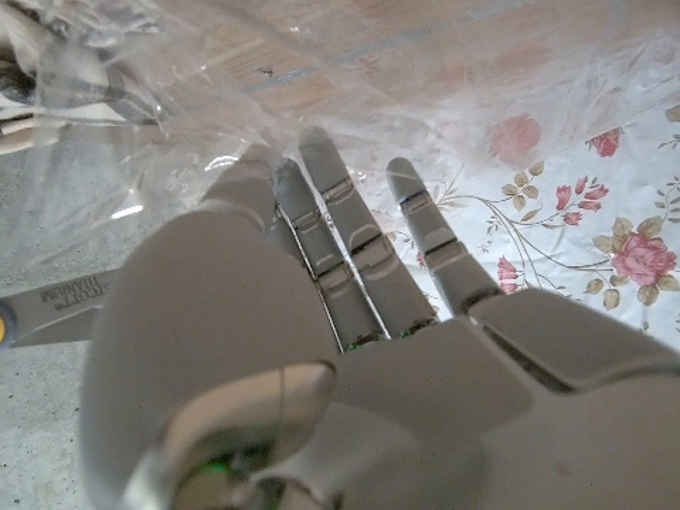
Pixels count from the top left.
(1) I need to know which of point (21, 397) and point (607, 286) is farther from the camera.
Solution: The more distant is point (21, 397).
(2) How far does point (550, 247) lie from the point of view of this shot?
Solution: I'd estimate 19.0 in.
(3) Depth of point (539, 252) from the viewer?
Solution: It's roughly 19.3 in from the lens.
(4) Point (46, 278) is how far from the camera?
Solution: Point (46, 278) sits about 25.5 in away.
(5) Work out how far point (140, 468) is from the camera's viewpoint.
Solution: 1.5 in from the camera.
(6) How far is point (140, 468) to point (607, 286)?
Solution: Estimated: 22.1 in.
